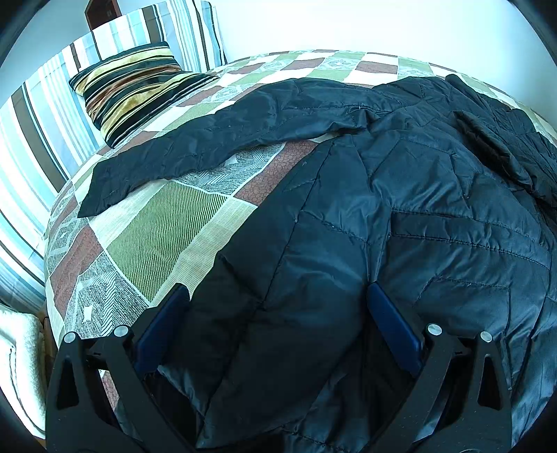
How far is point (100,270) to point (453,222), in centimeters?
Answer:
About 28.1cm apart.
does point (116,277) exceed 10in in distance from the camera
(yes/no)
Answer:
No.
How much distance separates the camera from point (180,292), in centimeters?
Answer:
I'd say 9.8cm.
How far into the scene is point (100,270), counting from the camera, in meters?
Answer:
Approximately 0.149m.
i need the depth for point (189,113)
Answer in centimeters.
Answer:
37.6cm from the camera.
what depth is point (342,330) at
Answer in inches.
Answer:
Point (342,330) sits about 3.4in away.
